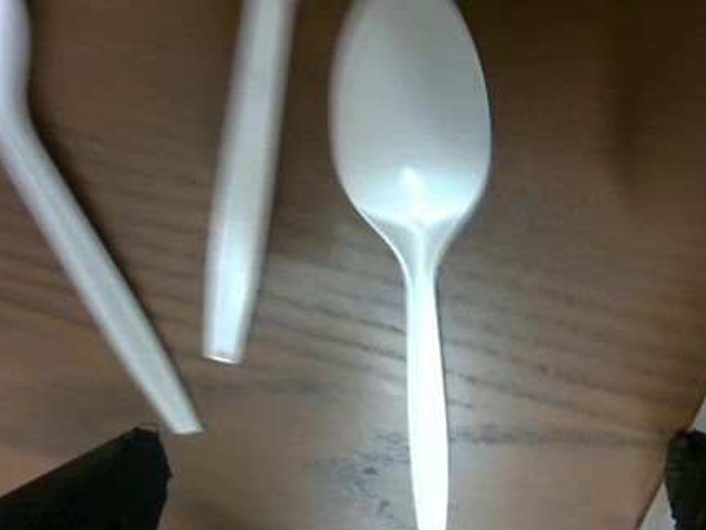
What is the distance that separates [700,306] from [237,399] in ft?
0.447

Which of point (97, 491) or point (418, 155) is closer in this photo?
point (97, 491)

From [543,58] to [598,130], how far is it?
0.022 m

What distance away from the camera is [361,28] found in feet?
0.400

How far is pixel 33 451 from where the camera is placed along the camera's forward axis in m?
0.181

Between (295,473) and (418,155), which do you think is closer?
(418,155)

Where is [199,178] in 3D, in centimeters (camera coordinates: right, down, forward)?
(-3.8, -2.2, 14.0)

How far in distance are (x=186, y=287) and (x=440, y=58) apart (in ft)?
0.294

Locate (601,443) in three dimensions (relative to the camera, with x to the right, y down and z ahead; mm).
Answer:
(77, 56, 158)

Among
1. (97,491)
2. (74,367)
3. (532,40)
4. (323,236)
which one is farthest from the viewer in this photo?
(74,367)

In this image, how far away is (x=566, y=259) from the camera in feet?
0.450

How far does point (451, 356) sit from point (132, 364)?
9.3 centimetres

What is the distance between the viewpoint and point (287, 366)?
159 mm

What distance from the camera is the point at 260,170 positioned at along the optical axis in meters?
0.137

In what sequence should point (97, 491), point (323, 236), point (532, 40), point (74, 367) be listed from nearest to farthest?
point (97, 491) < point (532, 40) < point (323, 236) < point (74, 367)

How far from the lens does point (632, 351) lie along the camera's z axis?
0.145 metres

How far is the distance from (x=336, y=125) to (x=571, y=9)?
6.0 cm

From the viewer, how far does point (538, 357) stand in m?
0.149

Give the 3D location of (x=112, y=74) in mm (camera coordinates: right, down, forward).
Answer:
(-56, -45, 132)

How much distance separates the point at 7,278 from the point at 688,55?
185 mm

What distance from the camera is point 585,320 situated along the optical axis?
0.470 feet

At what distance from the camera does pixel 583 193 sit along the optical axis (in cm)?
13.0

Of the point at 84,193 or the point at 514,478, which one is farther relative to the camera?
the point at 514,478
